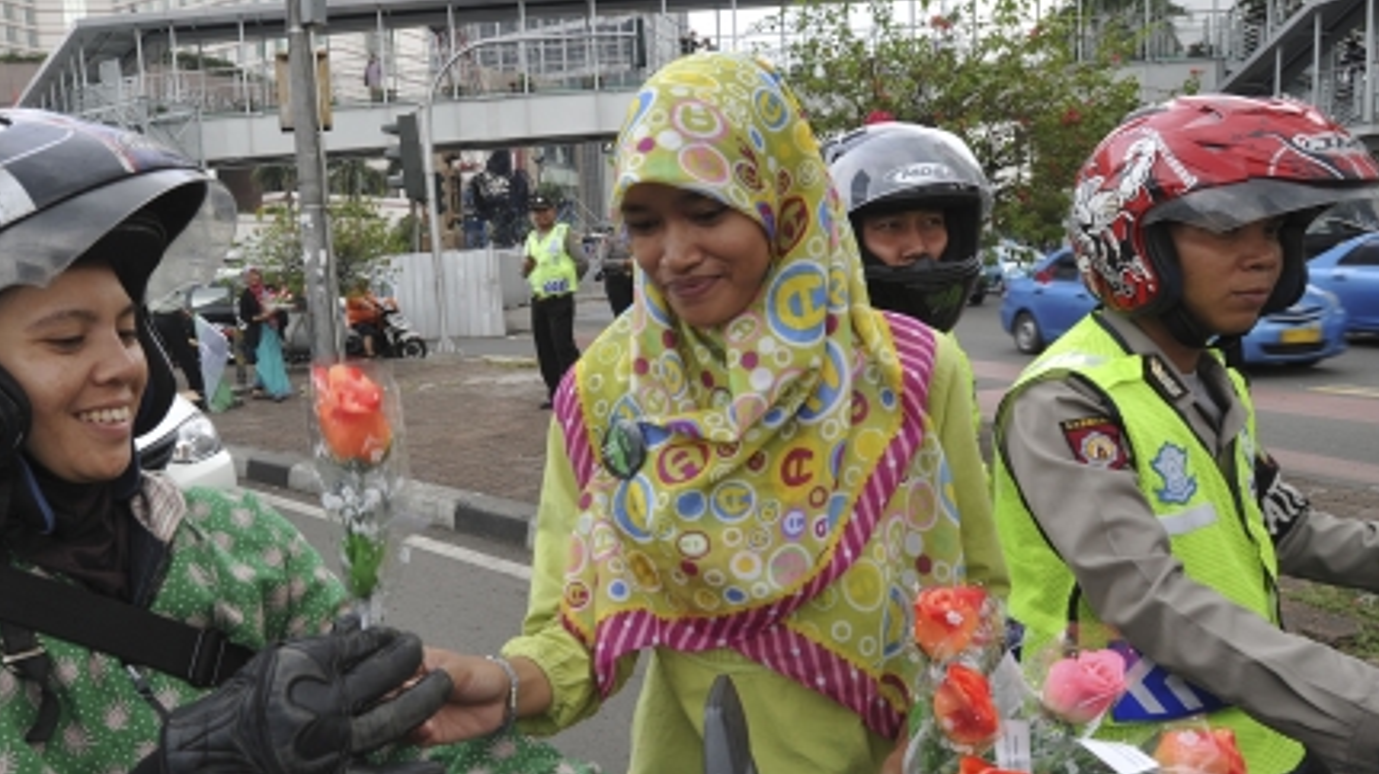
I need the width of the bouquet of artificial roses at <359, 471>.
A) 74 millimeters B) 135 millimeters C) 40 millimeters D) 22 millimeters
A
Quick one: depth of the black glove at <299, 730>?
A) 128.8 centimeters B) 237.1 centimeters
A
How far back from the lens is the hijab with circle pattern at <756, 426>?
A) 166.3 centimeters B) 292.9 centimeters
A
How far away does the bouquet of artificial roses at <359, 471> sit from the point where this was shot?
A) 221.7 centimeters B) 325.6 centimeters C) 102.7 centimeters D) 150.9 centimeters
D
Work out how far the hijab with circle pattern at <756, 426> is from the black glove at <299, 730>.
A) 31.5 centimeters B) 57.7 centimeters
B
